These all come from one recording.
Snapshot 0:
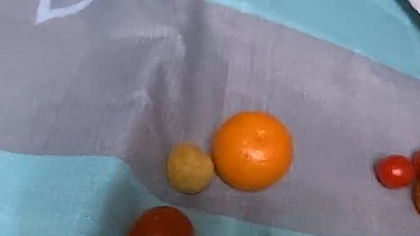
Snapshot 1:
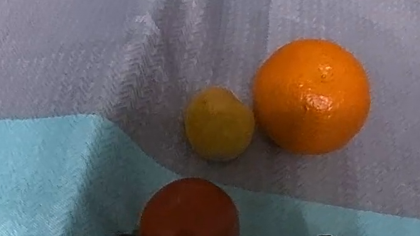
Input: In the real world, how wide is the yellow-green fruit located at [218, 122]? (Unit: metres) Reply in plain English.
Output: The yellow-green fruit located at [218, 122] has a width of 0.027 meters.
